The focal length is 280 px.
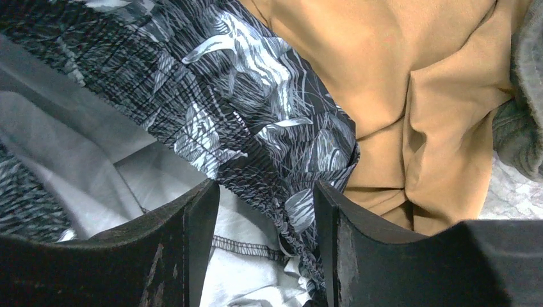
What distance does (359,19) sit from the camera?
0.659ft

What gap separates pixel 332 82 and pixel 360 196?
91mm

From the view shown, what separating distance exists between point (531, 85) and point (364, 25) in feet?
0.35

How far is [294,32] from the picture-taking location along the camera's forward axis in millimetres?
209

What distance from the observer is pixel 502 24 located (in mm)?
173

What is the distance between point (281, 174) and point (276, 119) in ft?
0.11

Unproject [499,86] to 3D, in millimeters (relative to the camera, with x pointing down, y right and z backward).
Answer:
(-46, 154, -190)

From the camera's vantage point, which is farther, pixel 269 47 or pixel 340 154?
pixel 340 154

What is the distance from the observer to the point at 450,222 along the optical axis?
0.19 metres

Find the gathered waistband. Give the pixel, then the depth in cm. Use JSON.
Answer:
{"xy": [243, 128], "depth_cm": 15.3}

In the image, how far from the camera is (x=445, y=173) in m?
0.21

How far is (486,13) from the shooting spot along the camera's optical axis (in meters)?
0.18

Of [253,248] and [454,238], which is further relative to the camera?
[253,248]

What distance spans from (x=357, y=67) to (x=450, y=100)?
0.07m

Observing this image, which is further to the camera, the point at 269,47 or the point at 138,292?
the point at 269,47

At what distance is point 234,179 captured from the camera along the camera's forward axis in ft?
0.49

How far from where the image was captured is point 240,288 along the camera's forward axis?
0.18 meters

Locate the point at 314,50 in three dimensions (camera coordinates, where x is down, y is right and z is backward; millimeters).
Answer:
(-77, 29, -208)
